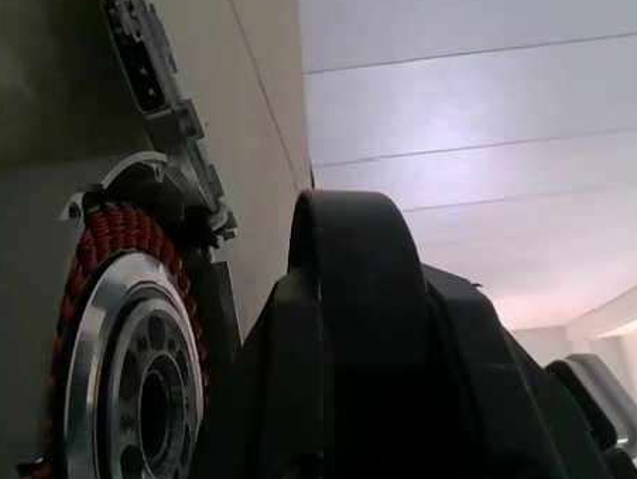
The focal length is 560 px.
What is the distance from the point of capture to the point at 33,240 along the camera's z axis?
84mm

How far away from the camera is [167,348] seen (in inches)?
5.18

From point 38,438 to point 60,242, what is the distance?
2.9cm

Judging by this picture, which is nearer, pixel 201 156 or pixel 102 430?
pixel 102 430

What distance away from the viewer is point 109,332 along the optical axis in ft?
0.329

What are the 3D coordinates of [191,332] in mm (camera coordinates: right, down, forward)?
(-34, 25, 149)

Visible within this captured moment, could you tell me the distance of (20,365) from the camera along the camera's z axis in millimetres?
73

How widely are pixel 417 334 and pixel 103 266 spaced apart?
2.33 inches

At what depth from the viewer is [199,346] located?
0.156m

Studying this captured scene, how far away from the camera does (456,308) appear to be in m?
0.073

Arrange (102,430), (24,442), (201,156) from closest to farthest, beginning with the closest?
(24,442) → (102,430) → (201,156)

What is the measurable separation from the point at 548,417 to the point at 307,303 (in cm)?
3.2

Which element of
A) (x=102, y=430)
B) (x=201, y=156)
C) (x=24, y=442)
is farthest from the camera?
(x=201, y=156)

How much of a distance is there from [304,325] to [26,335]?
3.8 cm

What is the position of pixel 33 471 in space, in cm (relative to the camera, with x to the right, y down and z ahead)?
(-3.7, 3.0, 7.2)

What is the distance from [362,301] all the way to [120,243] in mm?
56

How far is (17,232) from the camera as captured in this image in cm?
8.5

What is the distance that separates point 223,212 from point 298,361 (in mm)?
104

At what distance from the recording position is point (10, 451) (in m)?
0.069

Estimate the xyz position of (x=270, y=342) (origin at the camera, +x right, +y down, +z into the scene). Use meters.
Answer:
(-0.006, 0.012, 0.068)

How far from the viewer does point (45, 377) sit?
73 mm

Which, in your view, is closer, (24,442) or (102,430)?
(24,442)
